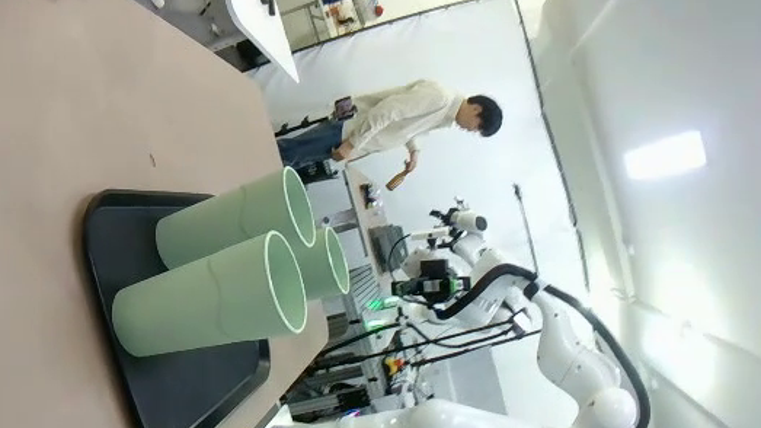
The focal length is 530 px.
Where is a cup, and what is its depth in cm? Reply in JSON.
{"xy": [240, 293], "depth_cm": 39.3}
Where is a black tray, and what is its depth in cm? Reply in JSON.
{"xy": [179, 392], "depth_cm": 51.2}
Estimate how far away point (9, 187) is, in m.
0.338
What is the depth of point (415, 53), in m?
2.957
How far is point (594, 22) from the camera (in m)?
3.110
